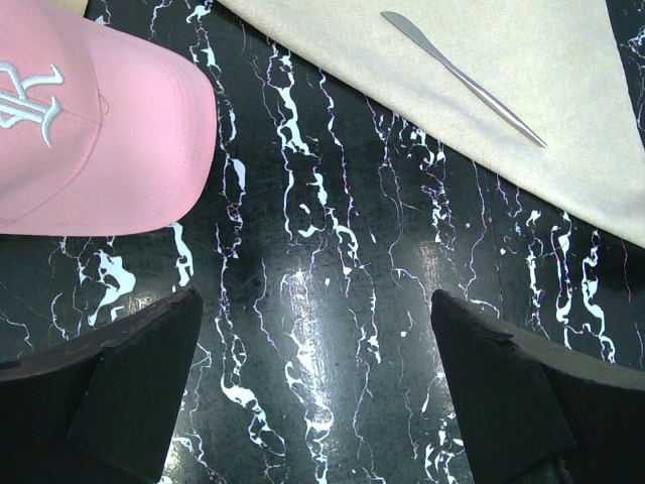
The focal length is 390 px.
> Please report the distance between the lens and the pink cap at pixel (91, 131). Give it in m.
Its depth is about 0.252 m.
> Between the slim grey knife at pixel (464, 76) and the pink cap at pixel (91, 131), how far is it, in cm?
Looks like 33.6 cm.
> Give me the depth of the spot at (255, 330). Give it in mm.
Close to 337 mm.
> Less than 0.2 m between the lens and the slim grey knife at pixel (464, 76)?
no
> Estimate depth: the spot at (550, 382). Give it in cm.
About 7.5 cm.
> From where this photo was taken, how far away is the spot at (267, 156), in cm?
Depth: 34.2 cm.
